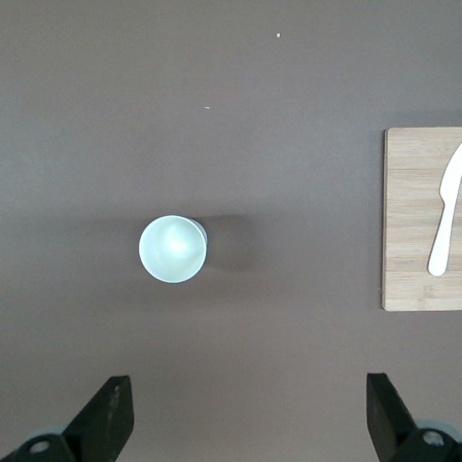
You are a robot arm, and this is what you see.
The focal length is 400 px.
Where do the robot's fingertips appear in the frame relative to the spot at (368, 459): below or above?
In the frame, the robot's fingertips are above the spot at (368, 459).
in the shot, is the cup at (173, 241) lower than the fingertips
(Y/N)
N.
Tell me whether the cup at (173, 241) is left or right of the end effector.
Left for the cup at (173, 241).
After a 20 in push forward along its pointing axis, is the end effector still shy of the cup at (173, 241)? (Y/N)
N
